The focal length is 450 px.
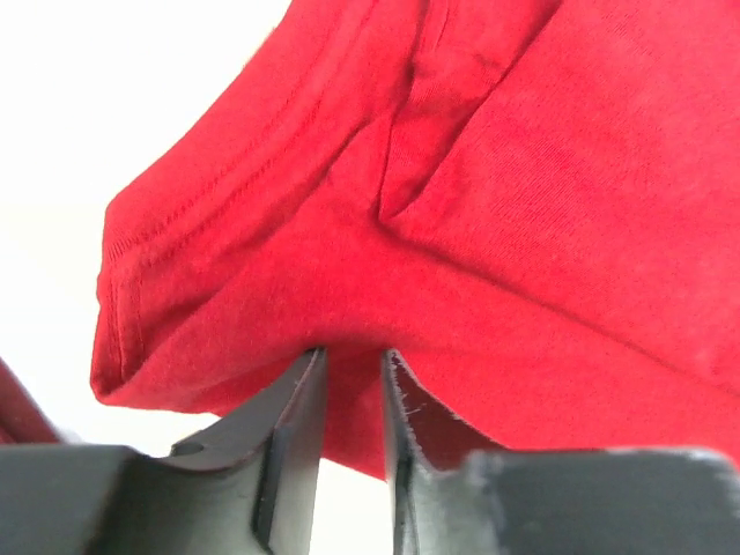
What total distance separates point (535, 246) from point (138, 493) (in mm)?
131

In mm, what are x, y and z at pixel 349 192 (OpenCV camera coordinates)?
(-9, -29, 146)

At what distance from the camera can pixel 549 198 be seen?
14.4 cm

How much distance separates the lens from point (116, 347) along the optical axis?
144 millimetres

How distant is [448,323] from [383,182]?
0.169ft

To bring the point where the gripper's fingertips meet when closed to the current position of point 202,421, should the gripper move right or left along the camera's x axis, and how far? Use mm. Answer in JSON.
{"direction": "left", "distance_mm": 53}

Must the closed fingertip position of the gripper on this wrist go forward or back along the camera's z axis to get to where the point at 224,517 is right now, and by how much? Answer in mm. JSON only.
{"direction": "back", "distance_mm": 96}

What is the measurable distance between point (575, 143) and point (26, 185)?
0.17 meters

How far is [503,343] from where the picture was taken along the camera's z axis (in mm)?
155

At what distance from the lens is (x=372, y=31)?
0.14m

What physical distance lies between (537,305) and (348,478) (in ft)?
0.30

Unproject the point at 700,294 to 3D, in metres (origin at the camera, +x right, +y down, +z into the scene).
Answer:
(0.113, 0.005, 0.157)

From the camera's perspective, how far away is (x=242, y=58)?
0.463ft

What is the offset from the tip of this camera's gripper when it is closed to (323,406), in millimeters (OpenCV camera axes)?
(-10, 17, 0)

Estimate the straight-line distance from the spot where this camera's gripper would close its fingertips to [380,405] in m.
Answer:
0.02

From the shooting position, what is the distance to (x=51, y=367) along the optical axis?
14.9 cm

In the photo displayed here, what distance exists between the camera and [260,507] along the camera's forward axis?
0.07 m

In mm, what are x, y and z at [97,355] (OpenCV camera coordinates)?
(-90, 24, 143)

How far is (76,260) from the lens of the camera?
145mm

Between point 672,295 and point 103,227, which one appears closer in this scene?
point 103,227

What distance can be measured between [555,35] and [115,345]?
172mm

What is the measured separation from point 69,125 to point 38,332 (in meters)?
0.07

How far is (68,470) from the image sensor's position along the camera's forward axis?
0.106 feet
